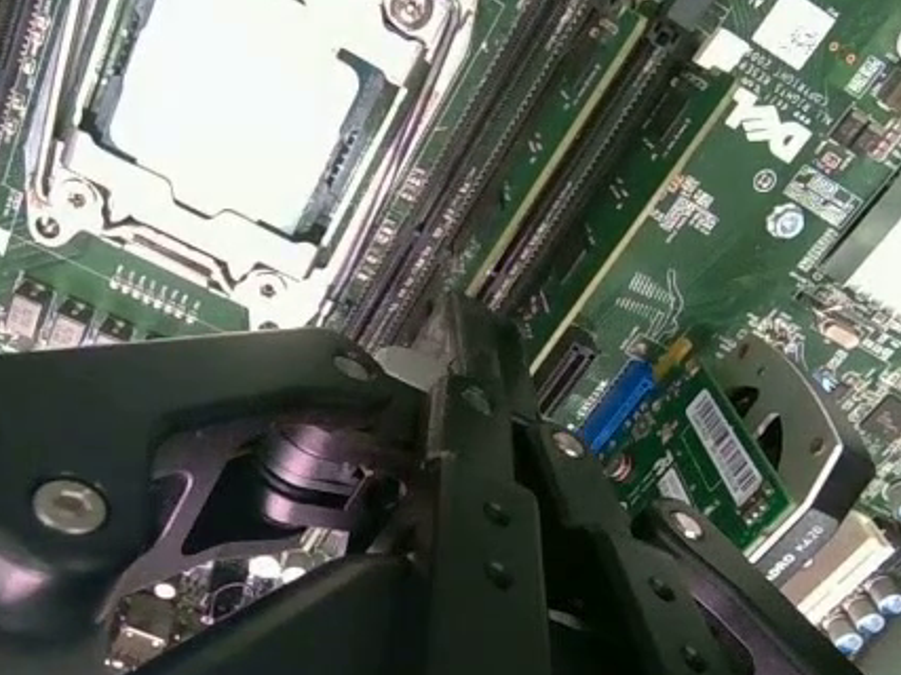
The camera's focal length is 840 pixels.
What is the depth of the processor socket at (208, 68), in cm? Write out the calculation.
Actual span ~ 7.4 cm
Endpoints: (72, 15), (414, 149)
Span in pixels = sqrt((414 - 72)**2 + (149 - 15)**2) = 367 px
Distance = focal length * actual span / span in pixels = 840 * 7.4 / 367 = 16.9 cm
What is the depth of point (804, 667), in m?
0.10
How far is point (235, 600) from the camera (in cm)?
24.6
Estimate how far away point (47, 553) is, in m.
0.07
